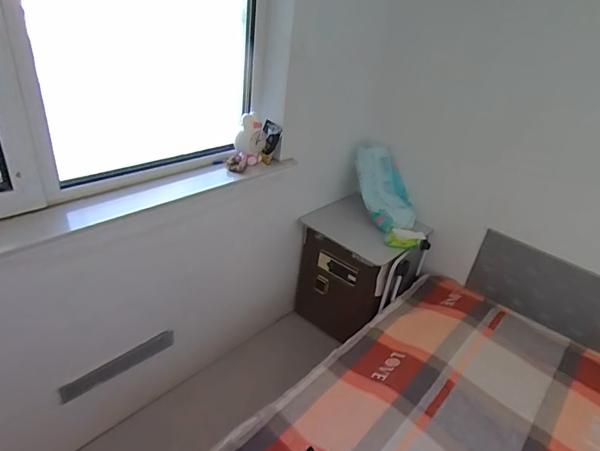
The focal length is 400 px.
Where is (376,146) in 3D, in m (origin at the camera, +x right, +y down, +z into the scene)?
(0.354, -0.363, 1.868)

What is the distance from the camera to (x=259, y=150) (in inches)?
59.37

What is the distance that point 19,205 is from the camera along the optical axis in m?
1.05

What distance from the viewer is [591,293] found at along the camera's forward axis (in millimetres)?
1592

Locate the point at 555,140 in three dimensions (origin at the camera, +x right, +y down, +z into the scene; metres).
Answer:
(1.082, -0.359, 1.708)

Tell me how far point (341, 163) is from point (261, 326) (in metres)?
0.84

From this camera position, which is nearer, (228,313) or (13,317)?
(13,317)

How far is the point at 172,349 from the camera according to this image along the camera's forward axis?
154.0 centimetres

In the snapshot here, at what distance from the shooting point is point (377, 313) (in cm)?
172.9

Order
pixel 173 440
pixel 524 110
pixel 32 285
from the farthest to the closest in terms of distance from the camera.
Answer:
pixel 524 110 > pixel 173 440 > pixel 32 285

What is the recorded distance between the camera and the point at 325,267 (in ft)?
6.27

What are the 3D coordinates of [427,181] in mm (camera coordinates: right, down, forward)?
(603, -209, 1912)

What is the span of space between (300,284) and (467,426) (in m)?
0.98

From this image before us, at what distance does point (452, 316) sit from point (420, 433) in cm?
63.6

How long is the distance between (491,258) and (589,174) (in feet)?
1.66

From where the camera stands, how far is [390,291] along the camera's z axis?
1747 millimetres

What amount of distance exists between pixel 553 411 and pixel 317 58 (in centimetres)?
148.3

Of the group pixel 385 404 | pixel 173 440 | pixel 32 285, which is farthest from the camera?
pixel 173 440

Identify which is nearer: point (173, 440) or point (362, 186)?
point (173, 440)

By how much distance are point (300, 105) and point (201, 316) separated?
35.66 inches

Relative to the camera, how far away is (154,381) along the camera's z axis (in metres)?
1.53

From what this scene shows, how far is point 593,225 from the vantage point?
1.66 meters

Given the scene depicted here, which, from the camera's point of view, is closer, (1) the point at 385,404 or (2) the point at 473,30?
(1) the point at 385,404
